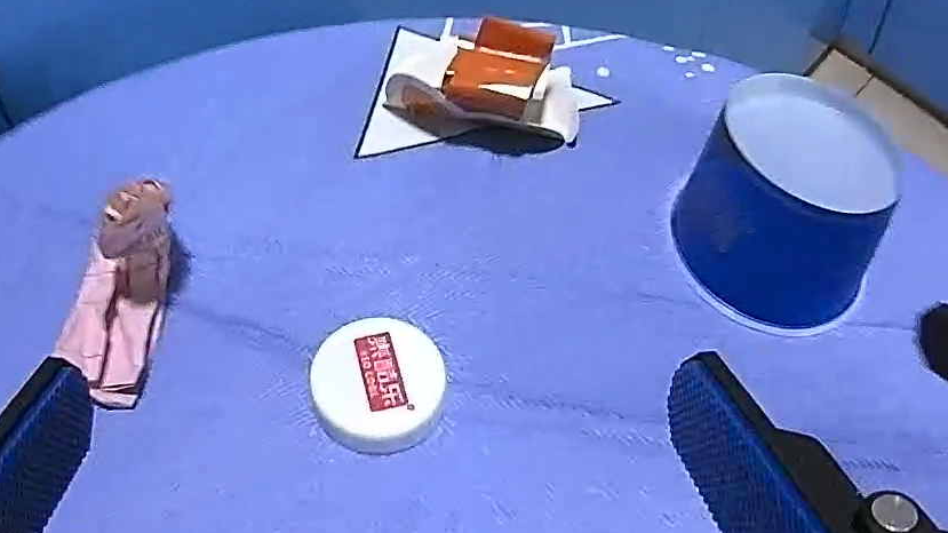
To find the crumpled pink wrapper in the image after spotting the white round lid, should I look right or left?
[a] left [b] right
a
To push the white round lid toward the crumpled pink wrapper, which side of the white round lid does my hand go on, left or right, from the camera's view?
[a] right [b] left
a
